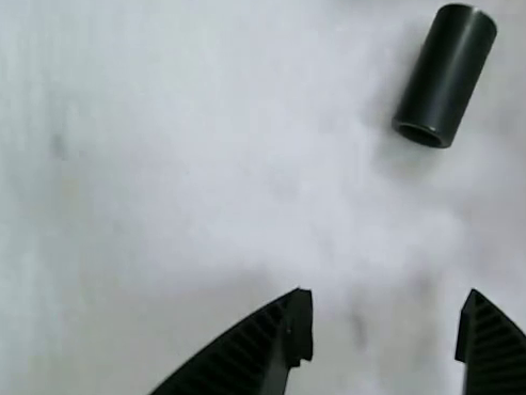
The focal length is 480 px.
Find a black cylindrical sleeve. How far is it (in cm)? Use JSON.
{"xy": [444, 76], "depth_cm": 12.7}
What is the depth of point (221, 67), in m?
0.16
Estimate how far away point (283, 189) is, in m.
0.15
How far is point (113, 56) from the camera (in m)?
0.16
